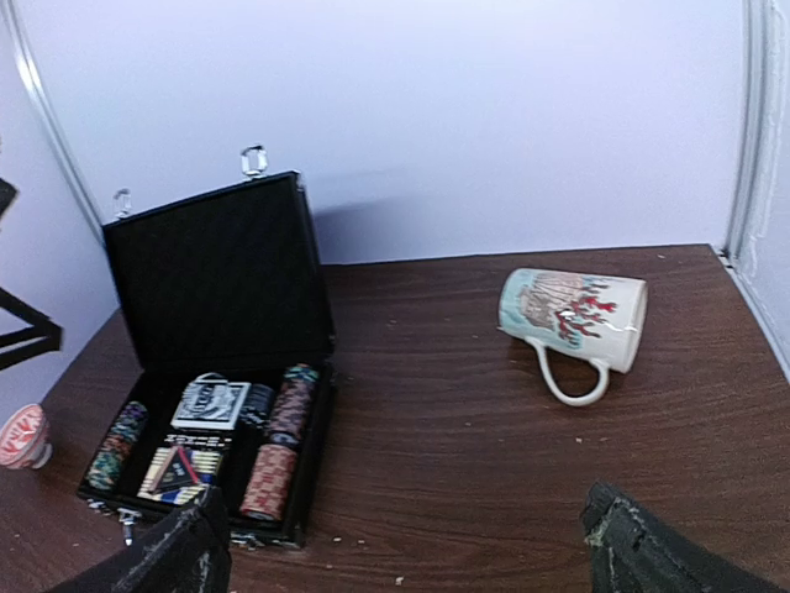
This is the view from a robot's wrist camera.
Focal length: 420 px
> How much further along its pointing direction must the tool tip go to reach the level of the mug at (583, 315)? A rough figure will do. Don't use digits.
Ten inches.
> How far is the fingertip position from the black case at (220, 287)? A rough figure will do. Don't use digits.
Seventeen inches.
> Gripper needs to go left or right to reach the mug at (583, 315)?
Right.
